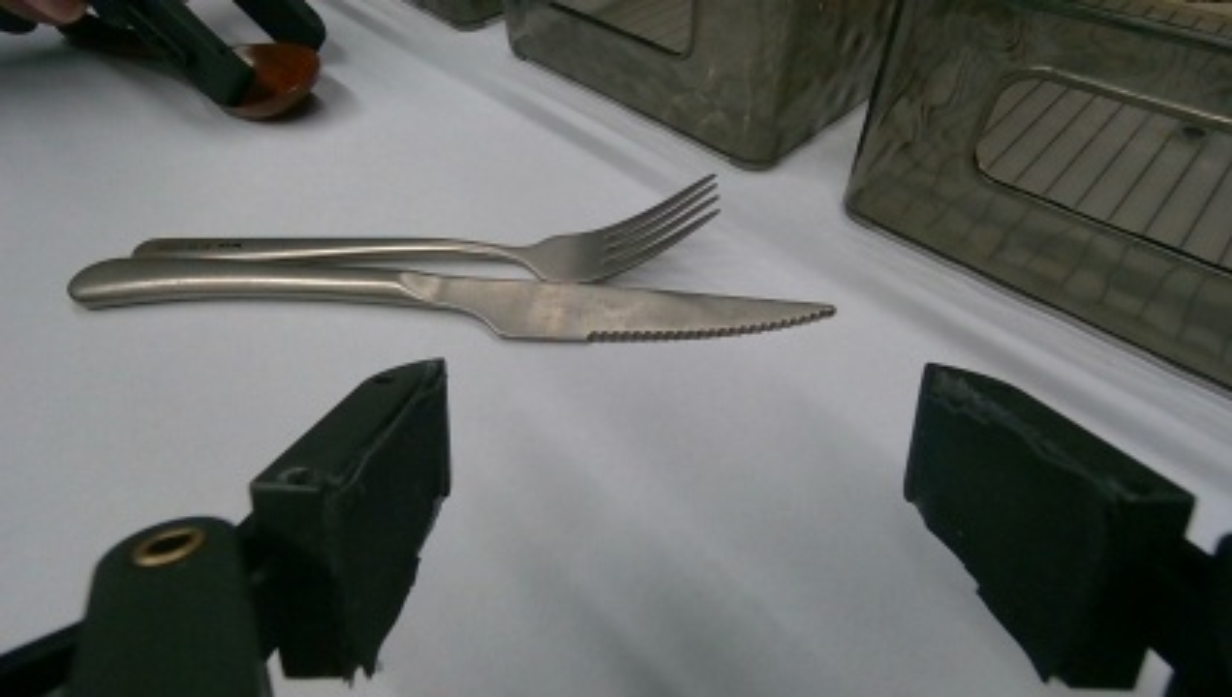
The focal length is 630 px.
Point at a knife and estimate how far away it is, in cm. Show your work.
Location: (533, 312)
Opposite edges: (80, 275), (775, 328)
Size in the image = √((775 - 80)² + (328 - 275)²) = 697 px
True size ≈ 21.3 cm
Distance = focal length × true size / size in the image = 630 × 21.3 / 697 = 19.3 cm
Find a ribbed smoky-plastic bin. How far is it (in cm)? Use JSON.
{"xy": [742, 71], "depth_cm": 20.6}
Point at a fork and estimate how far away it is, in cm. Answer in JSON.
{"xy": [579, 257], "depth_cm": 19.9}
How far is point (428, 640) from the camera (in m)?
0.128
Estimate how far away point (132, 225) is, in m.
0.223
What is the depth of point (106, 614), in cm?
5.1
